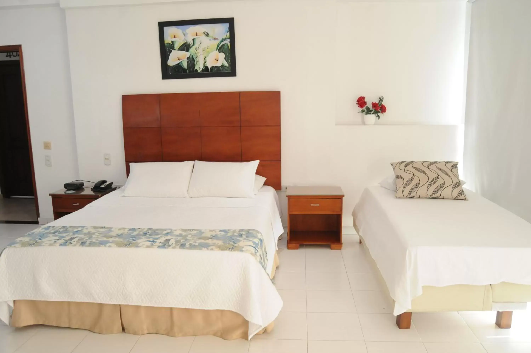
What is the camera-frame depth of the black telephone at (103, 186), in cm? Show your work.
Edge pixels: (91, 188), (112, 188)
True size across the view ~ 21.3 cm
Size in pixels = 112 - 91 = 21 px
Focal length ~ 390 px
Depth = focal length * true size / size in pixels = 390 * 21.3 / 21 = 395.6 cm
